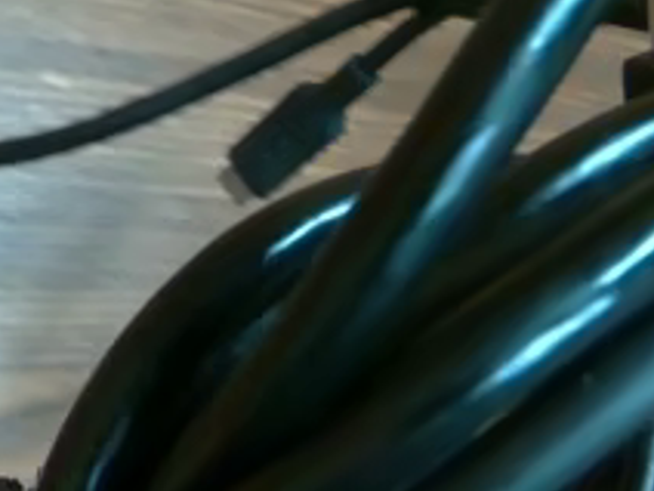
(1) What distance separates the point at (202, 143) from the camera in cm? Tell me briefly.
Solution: About 28.9cm.
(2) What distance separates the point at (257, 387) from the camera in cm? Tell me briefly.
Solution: 7.5cm, roughly.
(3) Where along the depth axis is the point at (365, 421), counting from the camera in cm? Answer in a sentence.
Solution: I'd say 7.3cm.
